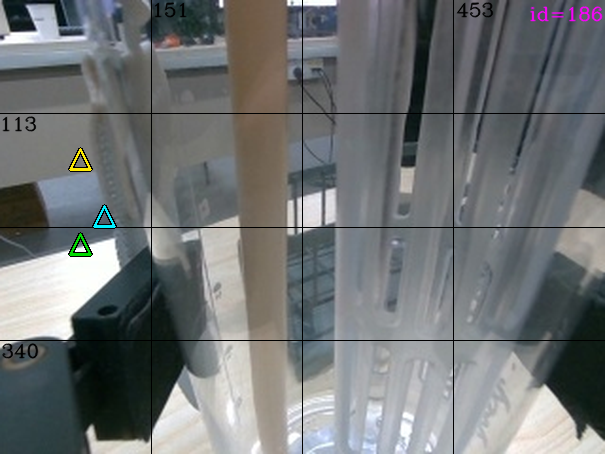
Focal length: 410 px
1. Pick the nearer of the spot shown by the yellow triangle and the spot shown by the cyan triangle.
The spot shown by the yellow triangle.
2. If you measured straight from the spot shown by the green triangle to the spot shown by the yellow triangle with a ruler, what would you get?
0.37 metres.
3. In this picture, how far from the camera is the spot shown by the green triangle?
1.62 metres.
